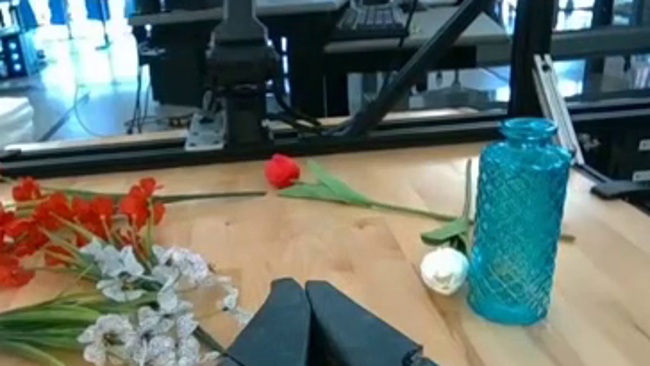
### How much distance lies between pixel (568, 349) and pixel (418, 211), point to point, in mm?
224 mm.

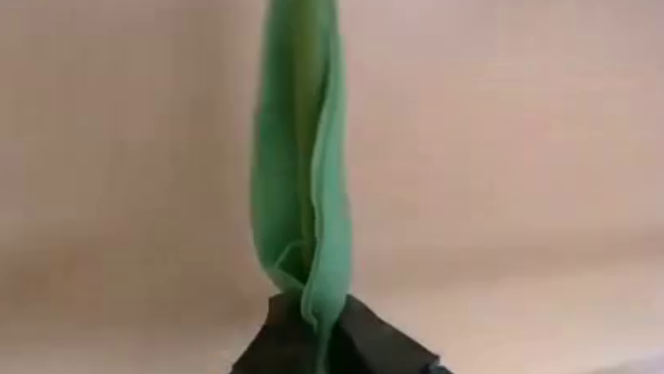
### How much distance lies between pixel (567, 323) and pixel (551, 338), point to point, in mm?
6 mm.

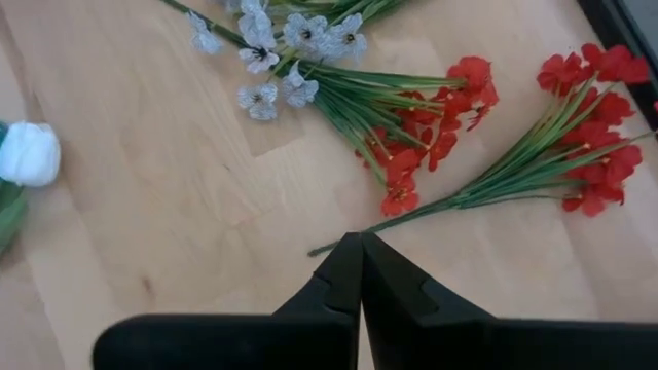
### How much distance lies between pixel (465, 108) and pixel (528, 287), point to point, in mm?
162 mm.

